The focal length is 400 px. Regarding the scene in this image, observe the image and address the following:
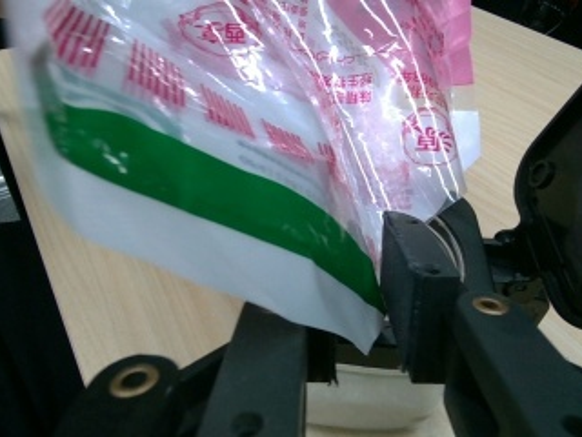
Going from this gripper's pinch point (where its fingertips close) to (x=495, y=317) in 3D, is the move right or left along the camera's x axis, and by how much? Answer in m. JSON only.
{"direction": "right", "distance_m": 0.017}

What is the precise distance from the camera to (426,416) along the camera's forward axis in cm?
16.5

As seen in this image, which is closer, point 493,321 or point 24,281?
point 493,321

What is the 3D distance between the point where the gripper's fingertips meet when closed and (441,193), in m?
0.042

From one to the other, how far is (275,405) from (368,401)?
0.118 m

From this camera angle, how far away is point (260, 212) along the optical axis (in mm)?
67

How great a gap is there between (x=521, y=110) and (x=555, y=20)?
1752 millimetres

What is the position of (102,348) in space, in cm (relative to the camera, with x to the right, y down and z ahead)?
(-9.0, 6.3, 19.8)

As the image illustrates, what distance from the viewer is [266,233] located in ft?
0.220

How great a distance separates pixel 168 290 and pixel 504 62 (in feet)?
1.407

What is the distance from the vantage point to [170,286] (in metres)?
0.223

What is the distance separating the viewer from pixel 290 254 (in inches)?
2.73

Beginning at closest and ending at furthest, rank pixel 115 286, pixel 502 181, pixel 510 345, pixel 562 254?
pixel 510 345 → pixel 562 254 → pixel 115 286 → pixel 502 181

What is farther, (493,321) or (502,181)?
(502,181)

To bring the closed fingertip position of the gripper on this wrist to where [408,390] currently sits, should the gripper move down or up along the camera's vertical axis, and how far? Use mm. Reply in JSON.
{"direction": "down", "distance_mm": 61}

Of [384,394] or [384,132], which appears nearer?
[384,132]

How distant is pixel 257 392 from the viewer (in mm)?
55

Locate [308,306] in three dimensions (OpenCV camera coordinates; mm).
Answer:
(3, 16, 71)

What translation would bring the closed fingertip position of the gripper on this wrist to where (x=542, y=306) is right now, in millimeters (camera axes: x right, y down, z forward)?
(69, 24, 17)

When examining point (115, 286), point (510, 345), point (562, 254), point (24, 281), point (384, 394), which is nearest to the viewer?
point (510, 345)

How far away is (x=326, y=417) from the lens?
0.535 feet

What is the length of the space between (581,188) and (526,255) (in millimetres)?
28

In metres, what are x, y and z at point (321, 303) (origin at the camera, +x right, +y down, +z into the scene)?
(0.006, 0.016, 0.073)

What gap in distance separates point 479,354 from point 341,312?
0.026 metres

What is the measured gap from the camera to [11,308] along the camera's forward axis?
30.0cm

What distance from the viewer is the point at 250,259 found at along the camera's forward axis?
0.066 m
